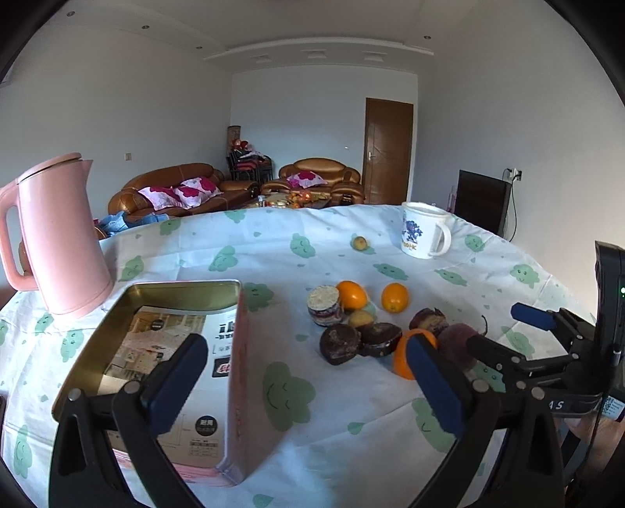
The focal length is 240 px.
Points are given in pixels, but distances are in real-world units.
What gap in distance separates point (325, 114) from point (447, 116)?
7.484 feet

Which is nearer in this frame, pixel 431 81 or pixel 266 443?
pixel 266 443

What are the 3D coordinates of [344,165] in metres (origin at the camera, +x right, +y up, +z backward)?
(0.661, 1.752, -3.799)

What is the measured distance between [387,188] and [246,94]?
3325 millimetres

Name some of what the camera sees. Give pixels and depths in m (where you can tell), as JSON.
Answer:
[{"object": "open pink tin", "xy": [183, 285], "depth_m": 0.247}, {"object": "pink kettle", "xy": [58, 238]}]

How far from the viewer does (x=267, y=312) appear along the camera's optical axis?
0.279m

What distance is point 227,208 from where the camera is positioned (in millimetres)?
2727

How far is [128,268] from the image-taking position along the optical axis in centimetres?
34.2

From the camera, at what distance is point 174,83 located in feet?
7.446

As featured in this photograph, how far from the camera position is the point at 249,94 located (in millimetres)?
3675

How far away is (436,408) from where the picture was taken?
6.9cm

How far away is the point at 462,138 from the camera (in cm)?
184.0

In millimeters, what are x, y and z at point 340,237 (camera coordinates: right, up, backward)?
(69, 61, -475)

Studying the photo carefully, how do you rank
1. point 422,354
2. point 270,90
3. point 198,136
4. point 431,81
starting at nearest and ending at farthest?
point 422,354
point 431,81
point 198,136
point 270,90

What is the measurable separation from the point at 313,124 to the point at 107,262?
14.260 feet

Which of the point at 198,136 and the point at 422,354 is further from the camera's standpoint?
the point at 198,136

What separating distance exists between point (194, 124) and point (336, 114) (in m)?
2.458

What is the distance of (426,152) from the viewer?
311.3 centimetres
